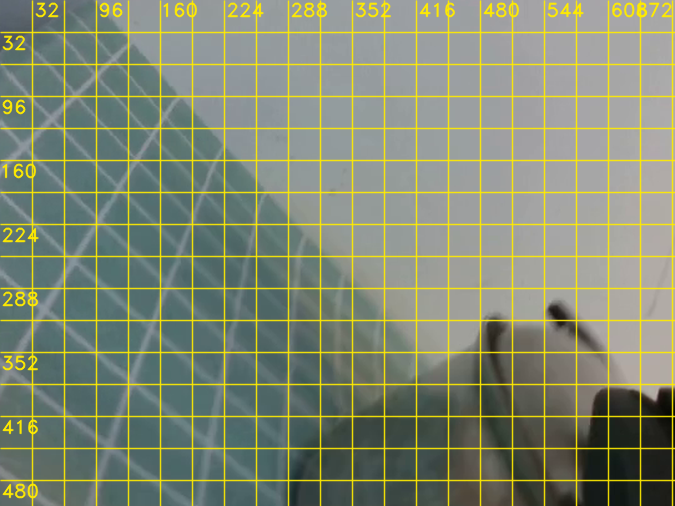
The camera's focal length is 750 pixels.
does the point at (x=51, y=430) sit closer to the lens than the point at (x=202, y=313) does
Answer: yes
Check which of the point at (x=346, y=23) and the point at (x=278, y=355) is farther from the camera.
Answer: point at (x=346, y=23)
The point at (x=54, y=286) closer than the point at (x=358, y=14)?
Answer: yes
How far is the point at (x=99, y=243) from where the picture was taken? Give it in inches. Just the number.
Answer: 10.1
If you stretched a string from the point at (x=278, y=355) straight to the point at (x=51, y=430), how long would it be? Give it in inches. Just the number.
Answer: 5.2
